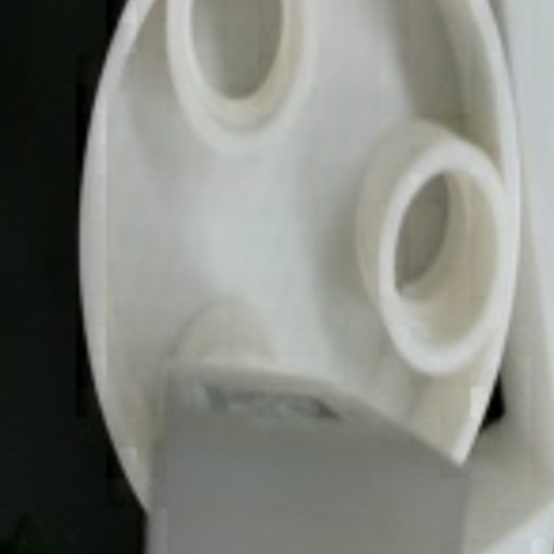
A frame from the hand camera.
Which one is less deep in the scene, point (225, 267) or point (271, 464)? Answer: That would be point (271, 464).
Estimate depth: point (301, 476). Answer: Around 66 mm.
What is the true 3D distance from point (271, 464) to point (70, 388)? Answer: Estimated: 113 mm.
Estimate the camera's range to point (297, 176). Answer: I'd say 154 mm.
